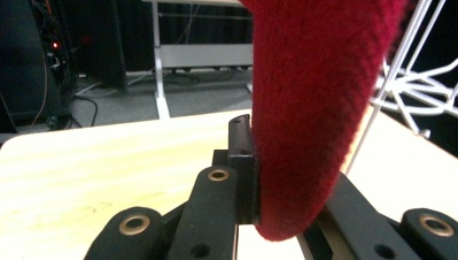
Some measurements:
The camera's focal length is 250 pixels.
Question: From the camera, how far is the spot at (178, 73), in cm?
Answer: about 214.7 cm

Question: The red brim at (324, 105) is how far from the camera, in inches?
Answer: about 2.1 in

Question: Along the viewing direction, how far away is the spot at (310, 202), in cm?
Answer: about 6.6 cm

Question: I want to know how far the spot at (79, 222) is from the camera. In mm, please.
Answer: about 310 mm

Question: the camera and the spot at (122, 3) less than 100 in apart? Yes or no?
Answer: yes

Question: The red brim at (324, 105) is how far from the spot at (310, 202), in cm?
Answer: about 2.8 cm

